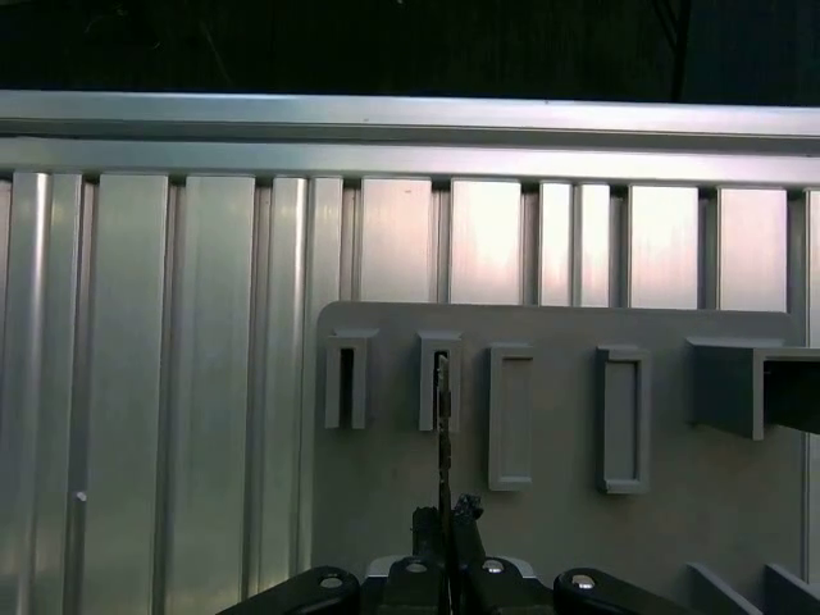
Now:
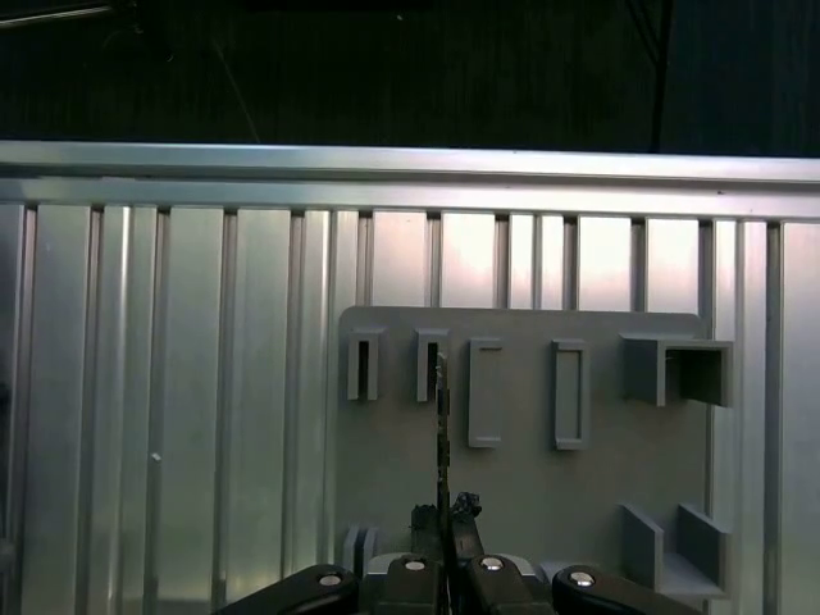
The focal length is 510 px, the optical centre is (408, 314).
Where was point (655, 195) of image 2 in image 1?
[729, 158]
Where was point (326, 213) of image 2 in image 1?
[301, 182]
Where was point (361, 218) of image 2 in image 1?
[347, 188]
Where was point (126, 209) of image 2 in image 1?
[42, 177]
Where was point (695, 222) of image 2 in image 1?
[782, 193]
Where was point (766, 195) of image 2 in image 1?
out of view
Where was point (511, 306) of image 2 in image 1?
[543, 303]
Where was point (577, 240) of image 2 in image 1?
[627, 217]
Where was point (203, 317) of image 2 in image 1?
[140, 317]
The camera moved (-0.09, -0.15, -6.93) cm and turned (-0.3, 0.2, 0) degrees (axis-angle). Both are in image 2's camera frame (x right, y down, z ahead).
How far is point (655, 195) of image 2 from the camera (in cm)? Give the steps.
In image 1: (729, 158)
Lens distortion: small
With the camera's turn undone = (729, 158) rotated by (0.3, -0.2, 0) degrees = (727, 155)
Disparity in x = 727 − 655 = 72 px
Pixels from centre = 727 − 408 = 319 px
Depth = (focal length × move right − pixels from centre × move ahead) / disparity = (510 × (-0.09) − 319 × (-6.93)) / 72 = (-45.9 − (-2210.67)) / 72 = 2164.77 / 72 = 30.1 cm
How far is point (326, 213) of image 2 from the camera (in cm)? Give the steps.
In image 1: (301, 182)
Lens distortion: small
With the camera's turn undone = (301, 182) rotated by (0.3, -0.2, 0) degrees = (299, 179)
Disparity in y = 179 − 213 = -34 px
Pixels from centre = 179 − 314 = -135 px
Depth = (focal length × move down − pixels from centre × move ahead) / disparity = (510 × (-0.15) − (-135) × (-6.93)) / (-34) = (-76.5 − 935.55) / (-34) = -1012.05 / (-34) = 29.8 cm
